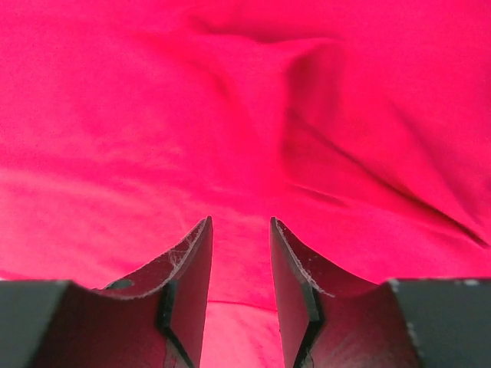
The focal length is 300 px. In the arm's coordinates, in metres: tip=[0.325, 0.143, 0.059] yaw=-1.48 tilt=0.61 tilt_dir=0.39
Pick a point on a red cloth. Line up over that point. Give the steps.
Red cloth: pixel (334, 118)
Going straight down, the gripper lands at: (254, 197)
Error right in the image ≈ 0.046 m
Error up in the image ≈ 0.050 m
Image right, in the arm's axes = (cos(yaw), sin(yaw)) = (cos(-1.48), sin(-1.48)) = (0.091, -0.996)
Image up, in the arm's axes = (-sin(yaw), cos(yaw)) = (0.996, 0.091)
Move = error right × image right + error up × image up = 0.046 × (0.091, -0.996) + 0.050 × (0.996, 0.091) = (0.054, -0.041) m
Goal = tip + move = (0.325, 0.143) + (0.054, -0.041) = (0.379, 0.102) m
Length of the move = √(0.054² + (-0.041)²) = 0.068 m
Lined up before moving (within 0.02 m)? 0.068 ≥ 0.02, so no
